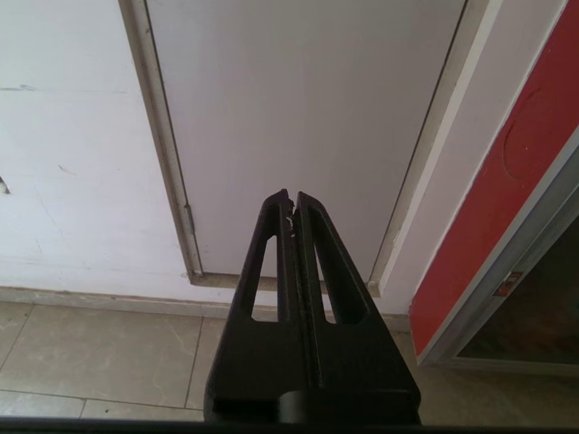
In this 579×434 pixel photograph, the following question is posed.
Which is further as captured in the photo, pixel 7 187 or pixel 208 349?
pixel 208 349

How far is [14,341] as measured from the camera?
3.995 ft

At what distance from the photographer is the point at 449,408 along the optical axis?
3.719ft

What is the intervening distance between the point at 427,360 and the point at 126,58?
0.995 m

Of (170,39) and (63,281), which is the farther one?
(63,281)

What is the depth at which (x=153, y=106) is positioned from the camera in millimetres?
780

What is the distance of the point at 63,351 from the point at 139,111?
884mm

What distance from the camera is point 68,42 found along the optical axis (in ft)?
2.168

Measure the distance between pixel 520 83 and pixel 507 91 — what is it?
20 millimetres

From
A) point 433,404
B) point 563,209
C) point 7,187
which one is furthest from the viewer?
point 433,404

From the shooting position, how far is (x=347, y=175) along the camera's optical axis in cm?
89.6

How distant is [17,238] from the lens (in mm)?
1067

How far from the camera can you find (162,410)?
43.18 inches

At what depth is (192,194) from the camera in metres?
0.959

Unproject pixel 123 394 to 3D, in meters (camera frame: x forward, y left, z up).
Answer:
(1.127, 0.489, -0.526)

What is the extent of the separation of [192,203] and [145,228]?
151mm

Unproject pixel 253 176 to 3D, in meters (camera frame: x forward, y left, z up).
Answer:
(0.907, 0.084, 0.094)

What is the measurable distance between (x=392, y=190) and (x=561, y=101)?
14.72 inches

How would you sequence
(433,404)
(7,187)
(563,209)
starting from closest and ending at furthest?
(563,209) < (7,187) < (433,404)

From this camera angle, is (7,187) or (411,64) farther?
(7,187)

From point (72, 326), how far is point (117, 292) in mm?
196

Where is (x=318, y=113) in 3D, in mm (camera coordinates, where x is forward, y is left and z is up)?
(784, -56, 203)

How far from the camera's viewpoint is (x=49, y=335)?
1230 millimetres
